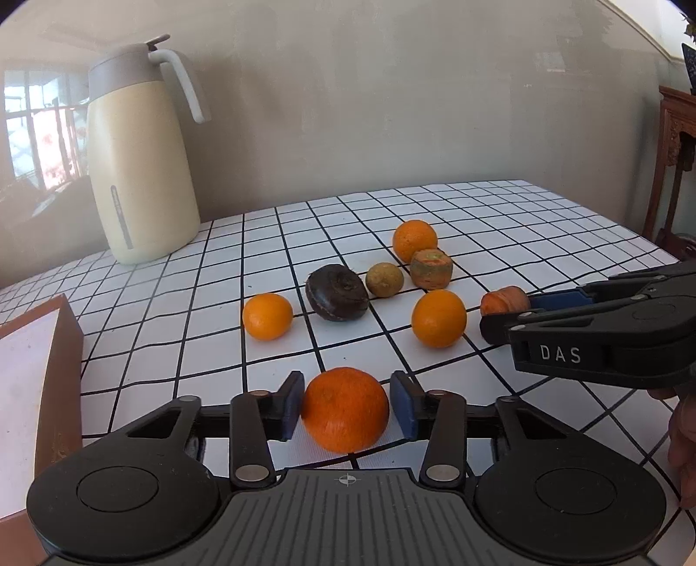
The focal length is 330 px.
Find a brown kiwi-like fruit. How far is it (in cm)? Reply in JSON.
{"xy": [385, 277], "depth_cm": 23.5}
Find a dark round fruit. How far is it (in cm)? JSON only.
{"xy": [337, 293], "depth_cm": 21.5}
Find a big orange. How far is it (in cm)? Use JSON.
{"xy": [344, 405], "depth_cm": 12.1}
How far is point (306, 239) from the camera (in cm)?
35.2
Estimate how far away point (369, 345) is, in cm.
20.6
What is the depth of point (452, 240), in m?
0.33
